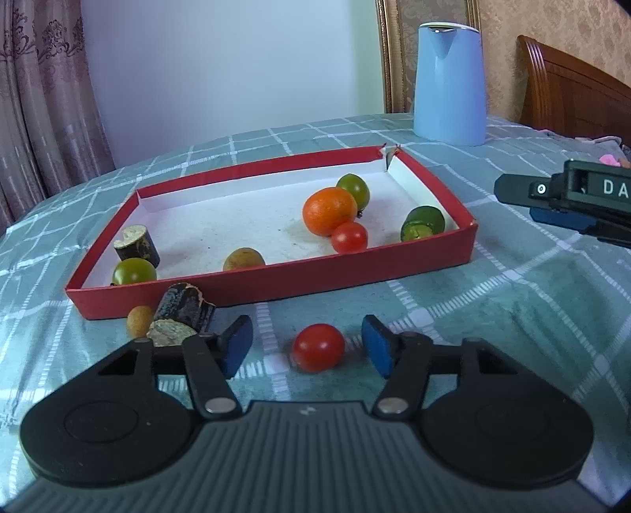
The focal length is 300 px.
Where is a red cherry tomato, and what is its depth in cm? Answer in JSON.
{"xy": [318, 347], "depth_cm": 13.7}
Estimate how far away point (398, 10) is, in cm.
72.1
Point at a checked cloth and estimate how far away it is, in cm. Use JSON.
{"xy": [513, 316], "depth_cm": 14.9}
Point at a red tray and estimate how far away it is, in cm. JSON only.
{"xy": [276, 282], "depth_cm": 18.0}
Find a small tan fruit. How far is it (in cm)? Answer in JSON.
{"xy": [139, 316], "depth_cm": 15.9}
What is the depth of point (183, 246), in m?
0.255
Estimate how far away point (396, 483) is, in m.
0.039
